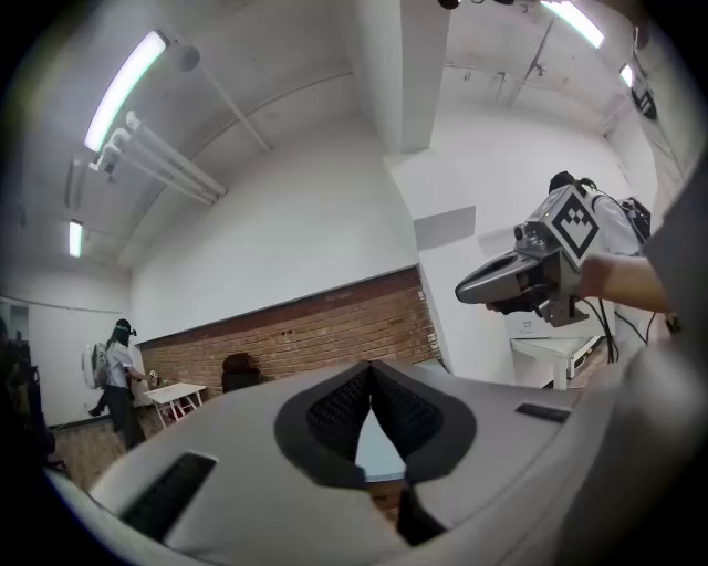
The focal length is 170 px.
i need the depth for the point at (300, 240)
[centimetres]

Approximately 119.7 cm.

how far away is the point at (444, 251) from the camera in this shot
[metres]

Approximately 0.956 m.

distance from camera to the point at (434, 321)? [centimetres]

Approximately 104.5 cm.

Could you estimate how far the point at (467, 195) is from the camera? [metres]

Approximately 0.815 m.

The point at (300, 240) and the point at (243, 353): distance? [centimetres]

Approximately 110.6 cm.

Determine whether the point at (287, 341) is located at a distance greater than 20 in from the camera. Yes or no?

Yes.

